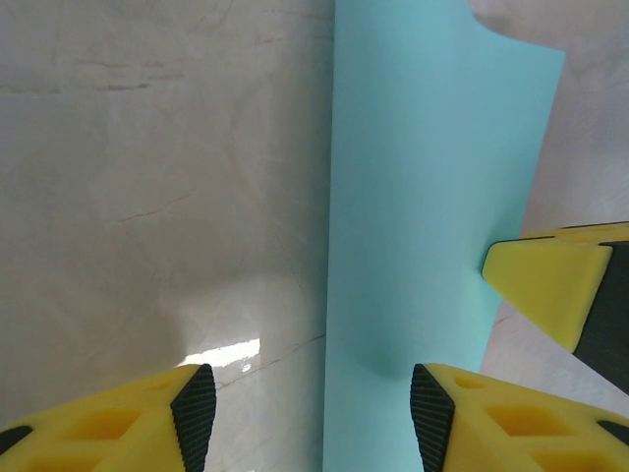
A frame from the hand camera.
- How far back from the lens is pixel (414,122)? (Unit: cm) Format: JSON
- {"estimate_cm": 12.3}
- the camera and pixel (237,397) less than 5.4 cm apart? Format: JSON
- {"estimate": false}
- Not the pixel distance, the real one: how far is pixel (87,203) from pixel (237,397)? (Unit: cm) Format: JSON
- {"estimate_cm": 6.8}
- Along the viewing direction, how far away is pixel (322,78)? (Unit: cm) Format: JSON
- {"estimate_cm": 10.6}
- How far off is pixel (354,261) from whoever took this picture? (Unit: cm) Format: JSON
- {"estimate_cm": 12.5}
- How far is pixel (229,153) from me, looking through this camera? (Unit: cm) Format: JSON
- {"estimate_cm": 9.6}
